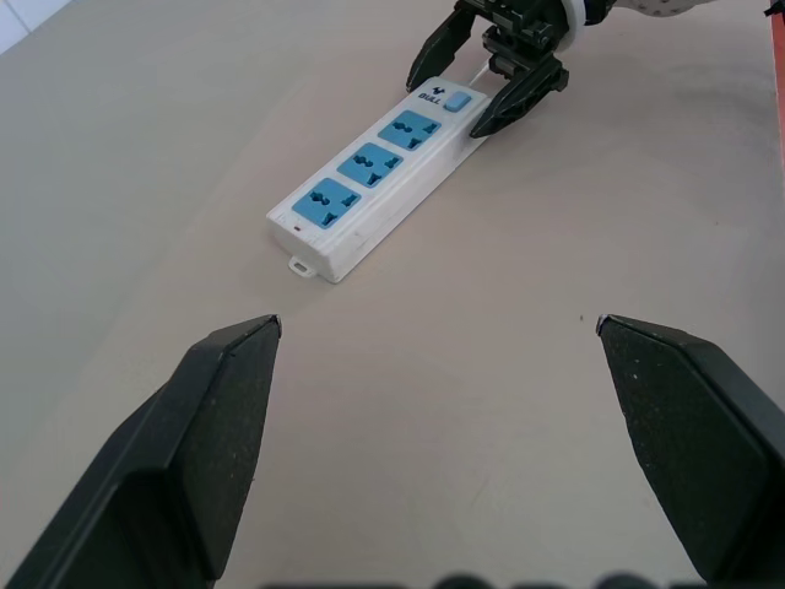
<question>how wide the power strip is? [centimetres]</question>
<answer>about 6.4 centimeters</answer>
<question>Can you tell how far the blue switch is from the camera? [centimetres]</question>
<answer>about 34.4 centimeters</answer>
<question>how long is the power strip
[centimetres]</question>
<answer>about 18.0 centimeters</answer>
